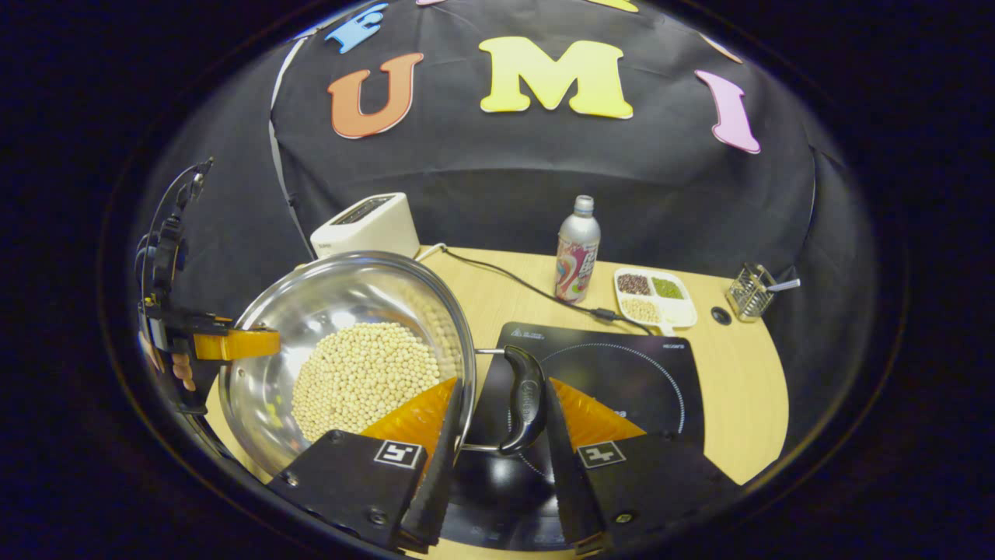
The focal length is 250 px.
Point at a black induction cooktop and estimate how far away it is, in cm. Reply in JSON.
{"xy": [622, 374], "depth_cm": 25.5}
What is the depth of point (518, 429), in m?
0.104
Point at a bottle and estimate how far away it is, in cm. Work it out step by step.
Position in the image: (577, 249)
Endpoints: (557, 245), (597, 253)
Span in the image = sqrt((597 - 557)^2 + (253 - 245)^2) = 41 px
Real span ≈ 6.4 cm
Depth = focal length * real span / span in the image = 250 * 6.4 / 41 = 39.0 cm
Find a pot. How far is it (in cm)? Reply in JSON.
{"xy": [326, 310], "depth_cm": 20.9}
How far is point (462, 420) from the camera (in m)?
0.106
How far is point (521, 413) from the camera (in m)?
0.112
